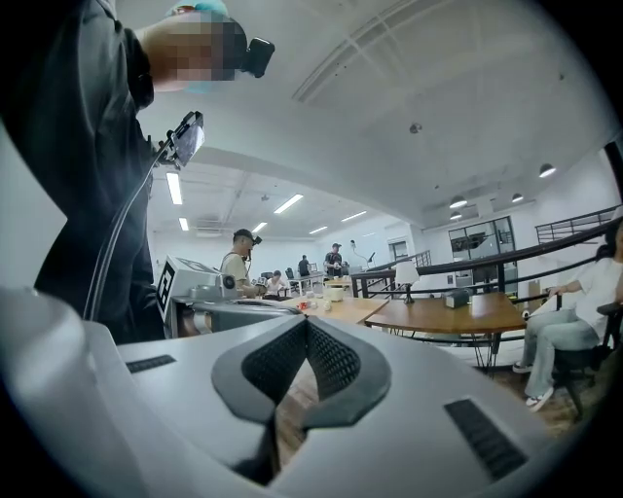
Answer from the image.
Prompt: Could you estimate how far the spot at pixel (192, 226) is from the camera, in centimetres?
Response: about 484 cm

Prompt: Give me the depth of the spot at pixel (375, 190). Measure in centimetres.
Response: about 273 cm

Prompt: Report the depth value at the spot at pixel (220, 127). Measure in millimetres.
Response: about 1014 mm

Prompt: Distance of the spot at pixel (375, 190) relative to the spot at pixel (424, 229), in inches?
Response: about 237 in

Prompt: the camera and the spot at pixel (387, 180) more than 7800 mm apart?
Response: no

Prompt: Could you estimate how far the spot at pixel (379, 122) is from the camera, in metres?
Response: about 2.07 m

